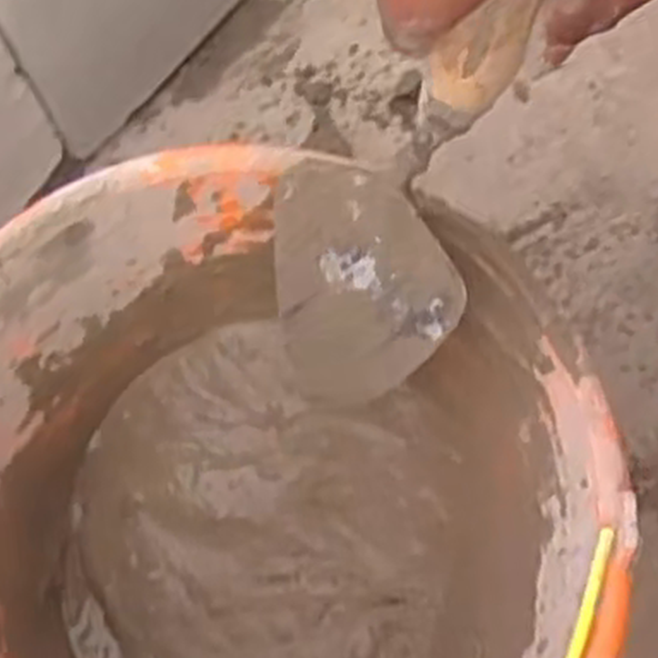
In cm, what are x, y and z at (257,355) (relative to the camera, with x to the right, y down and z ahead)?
(-3.8, 1.5, 55.7)

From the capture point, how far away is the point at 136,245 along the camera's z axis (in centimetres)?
48.9

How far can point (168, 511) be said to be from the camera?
57.3cm

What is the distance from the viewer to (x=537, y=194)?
2.285ft

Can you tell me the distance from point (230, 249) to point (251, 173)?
2.11 inches

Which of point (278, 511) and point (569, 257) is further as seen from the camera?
point (569, 257)

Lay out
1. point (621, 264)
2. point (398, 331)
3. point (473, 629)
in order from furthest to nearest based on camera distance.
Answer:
point (621, 264)
point (473, 629)
point (398, 331)

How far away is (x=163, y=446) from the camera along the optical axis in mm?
575

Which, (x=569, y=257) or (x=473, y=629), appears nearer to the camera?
(x=473, y=629)

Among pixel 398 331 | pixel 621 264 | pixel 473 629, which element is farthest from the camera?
pixel 621 264

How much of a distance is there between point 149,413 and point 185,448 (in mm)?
27

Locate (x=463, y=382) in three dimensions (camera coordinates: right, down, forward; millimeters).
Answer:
(66, 27, 513)

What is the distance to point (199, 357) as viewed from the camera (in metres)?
0.564

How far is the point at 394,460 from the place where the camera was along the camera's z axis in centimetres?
56.2

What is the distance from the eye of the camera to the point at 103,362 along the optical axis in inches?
21.17

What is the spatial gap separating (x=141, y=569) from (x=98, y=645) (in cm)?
4.9

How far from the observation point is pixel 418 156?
0.389 meters

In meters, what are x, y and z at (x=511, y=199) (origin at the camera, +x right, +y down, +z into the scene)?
(0.121, -0.085, 0.696)

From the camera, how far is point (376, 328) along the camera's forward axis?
1.456 feet

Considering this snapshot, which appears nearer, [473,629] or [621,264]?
[473,629]

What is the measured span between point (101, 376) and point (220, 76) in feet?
0.904

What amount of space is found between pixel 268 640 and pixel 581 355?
0.787 feet

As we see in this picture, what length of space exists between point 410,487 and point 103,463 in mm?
172
